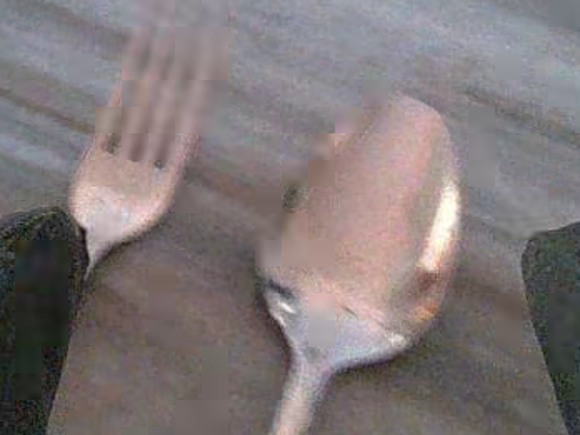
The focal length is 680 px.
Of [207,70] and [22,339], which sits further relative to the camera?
[207,70]

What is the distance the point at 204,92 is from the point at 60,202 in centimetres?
5.6

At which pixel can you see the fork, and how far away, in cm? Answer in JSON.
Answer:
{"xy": [132, 139], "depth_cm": 16.8}

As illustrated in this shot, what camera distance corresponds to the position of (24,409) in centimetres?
7.7

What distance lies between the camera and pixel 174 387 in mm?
131

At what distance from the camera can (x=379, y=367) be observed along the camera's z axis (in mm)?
144

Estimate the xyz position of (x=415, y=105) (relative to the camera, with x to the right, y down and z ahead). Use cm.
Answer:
(3.1, -2.8, 17.1)

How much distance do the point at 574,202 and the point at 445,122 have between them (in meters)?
0.04

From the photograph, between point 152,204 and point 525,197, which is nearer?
point 152,204

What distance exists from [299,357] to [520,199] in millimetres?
89

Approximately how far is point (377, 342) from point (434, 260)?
24 mm

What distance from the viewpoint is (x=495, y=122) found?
0.685ft

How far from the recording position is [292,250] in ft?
0.48

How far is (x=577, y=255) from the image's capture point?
8.9 cm

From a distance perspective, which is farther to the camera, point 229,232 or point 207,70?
point 207,70

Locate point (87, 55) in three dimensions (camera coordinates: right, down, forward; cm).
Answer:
(-5.8, -4.7, 18.7)

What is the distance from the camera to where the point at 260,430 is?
0.13 m

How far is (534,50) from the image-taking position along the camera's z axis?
240 mm
